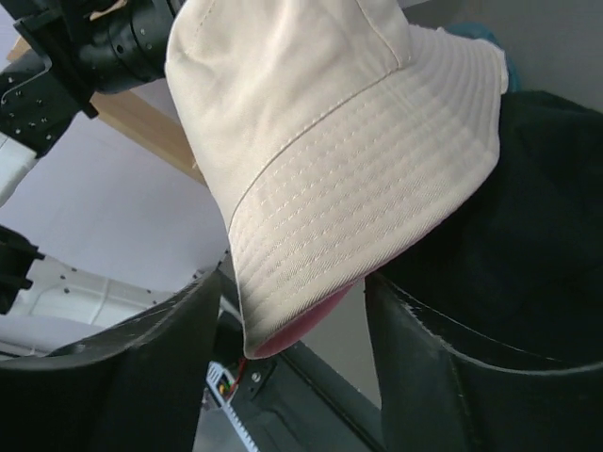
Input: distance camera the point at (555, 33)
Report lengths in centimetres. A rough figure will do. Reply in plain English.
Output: The distance from the camera to the point at (555, 33) is 50 cm.
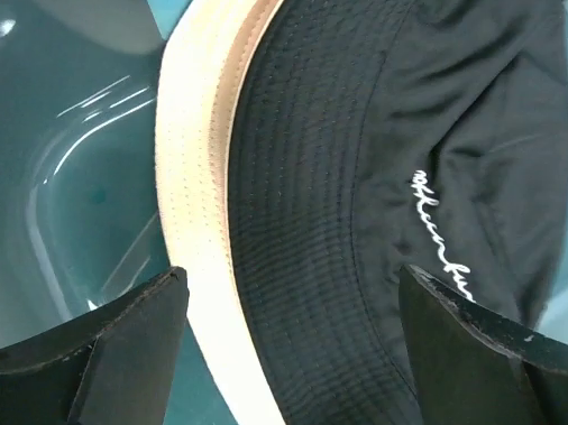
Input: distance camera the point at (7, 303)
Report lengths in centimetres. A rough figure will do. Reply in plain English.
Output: The distance from the camera to the point at (7, 303) is 18 cm.
